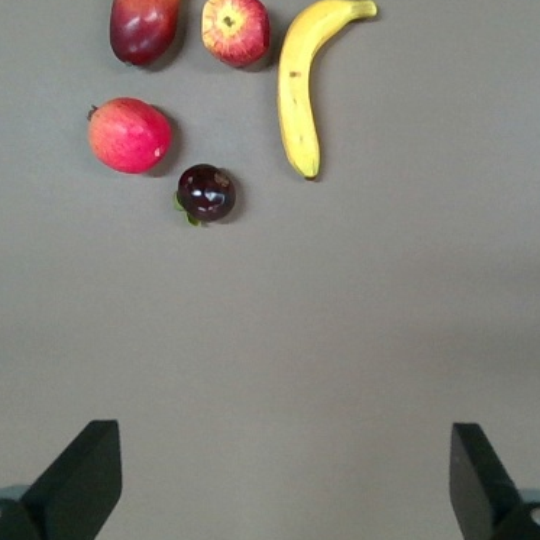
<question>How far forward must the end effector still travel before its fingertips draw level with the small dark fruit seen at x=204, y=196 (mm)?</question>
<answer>~417 mm</answer>
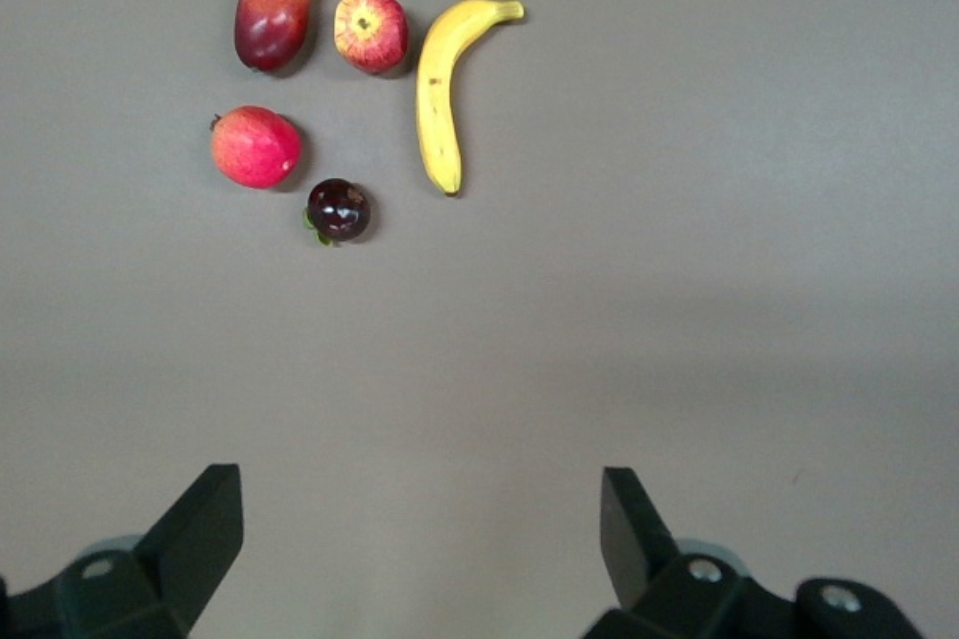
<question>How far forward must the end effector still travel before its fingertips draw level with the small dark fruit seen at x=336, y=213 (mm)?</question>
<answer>~422 mm</answer>
